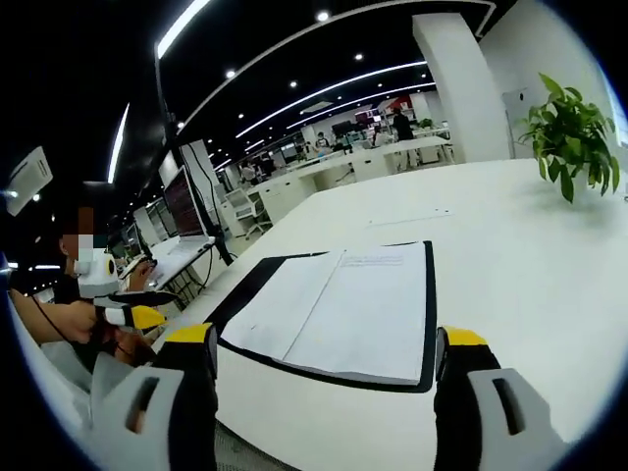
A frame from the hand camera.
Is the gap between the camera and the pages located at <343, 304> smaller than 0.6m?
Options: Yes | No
Yes
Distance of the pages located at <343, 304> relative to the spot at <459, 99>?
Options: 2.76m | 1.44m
2.76m
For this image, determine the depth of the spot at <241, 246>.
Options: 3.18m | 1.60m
3.18m
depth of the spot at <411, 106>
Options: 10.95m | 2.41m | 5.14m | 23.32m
5.14m
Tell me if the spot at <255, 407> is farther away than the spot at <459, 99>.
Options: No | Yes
No
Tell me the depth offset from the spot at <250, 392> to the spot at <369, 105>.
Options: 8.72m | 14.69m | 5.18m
5.18m
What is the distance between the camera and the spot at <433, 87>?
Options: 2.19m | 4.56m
4.56m
